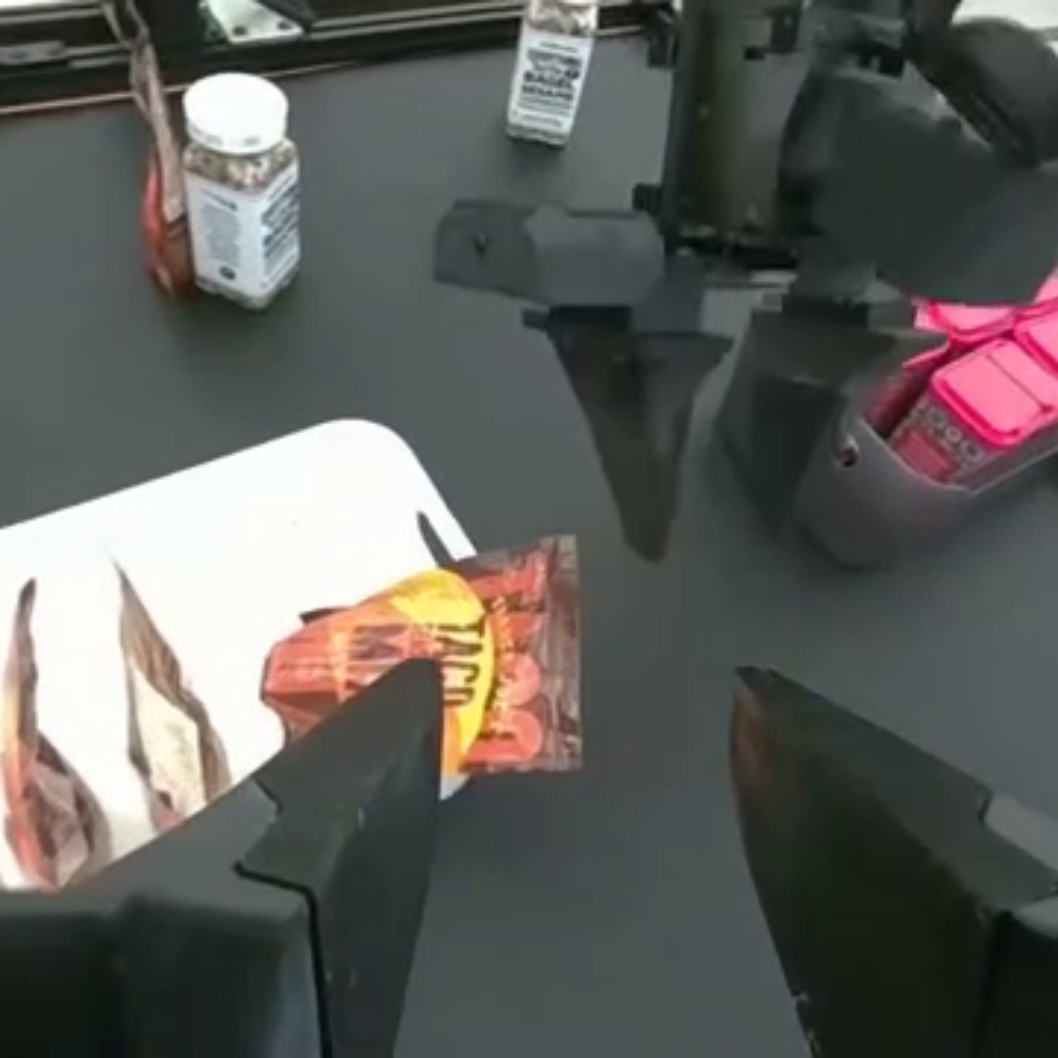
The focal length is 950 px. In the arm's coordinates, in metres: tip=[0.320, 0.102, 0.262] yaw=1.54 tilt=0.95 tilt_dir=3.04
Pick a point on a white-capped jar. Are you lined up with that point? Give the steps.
White-capped jar: at (242, 151)
Where the gripper would land if it went straight down: (458, 1013)
Gap right in the picture: about -0.115 m
Gap up in the picture: about 0.340 m
Picture right, in the arm's axes = (cos(yaw), sin(yaw)) = (cos(1.54), sin(1.54)) = (0.031, 1.000)
Picture up, in the arm's axes = (-sin(yaw), cos(yaw)) = (-1.000, 0.031)
Move = gap right * picture right + gap up * picture up = -0.115 * (0.031, 1.000) + 0.340 * (-1.000, 0.031) = (-0.344, -0.104) m
New position = tip + move = (0.320, 0.102) + (-0.344, -0.104) = (-0.024, -0.002) m
Length of the move = sqrt((-0.344)^2 + (-0.104)^2) = 0.359 m
Lined up (within 0.02 m)? 0.359 >= 0.02, so no
